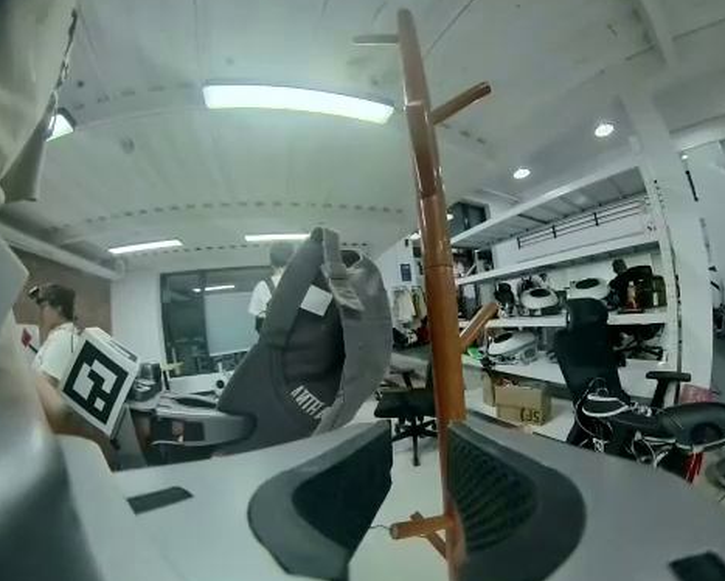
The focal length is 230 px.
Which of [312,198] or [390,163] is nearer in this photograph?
[390,163]

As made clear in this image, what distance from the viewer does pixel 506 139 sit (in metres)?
1.96

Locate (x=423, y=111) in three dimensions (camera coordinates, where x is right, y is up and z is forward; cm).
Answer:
(4.4, 15.2, 16.7)

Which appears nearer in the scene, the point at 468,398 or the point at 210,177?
the point at 468,398

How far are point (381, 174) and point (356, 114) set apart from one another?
1452mm

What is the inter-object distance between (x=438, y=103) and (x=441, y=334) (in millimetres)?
2234

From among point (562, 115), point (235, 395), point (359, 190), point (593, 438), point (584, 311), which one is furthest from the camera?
point (359, 190)

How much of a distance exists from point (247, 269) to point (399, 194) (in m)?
3.66

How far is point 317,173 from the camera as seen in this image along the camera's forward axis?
8.828 ft

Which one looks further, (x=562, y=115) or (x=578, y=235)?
(x=578, y=235)

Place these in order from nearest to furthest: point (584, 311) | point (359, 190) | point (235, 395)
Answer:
point (235, 395), point (584, 311), point (359, 190)

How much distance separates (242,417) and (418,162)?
1.035 feet

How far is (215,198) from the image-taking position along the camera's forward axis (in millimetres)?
2891

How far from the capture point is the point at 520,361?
5.158 feet

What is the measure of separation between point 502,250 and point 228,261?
7908 mm

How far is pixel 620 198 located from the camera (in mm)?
1020

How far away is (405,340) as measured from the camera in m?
5.52

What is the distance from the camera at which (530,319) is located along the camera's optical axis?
1.47 m

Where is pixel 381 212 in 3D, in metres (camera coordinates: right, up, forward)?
(0.283, 1.308, 3.820)

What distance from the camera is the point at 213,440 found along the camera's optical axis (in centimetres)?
19.7

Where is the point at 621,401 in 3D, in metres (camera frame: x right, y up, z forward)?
(0.930, -0.407, 0.473)

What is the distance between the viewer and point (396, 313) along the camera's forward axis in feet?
18.35

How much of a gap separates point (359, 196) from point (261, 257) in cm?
275.6
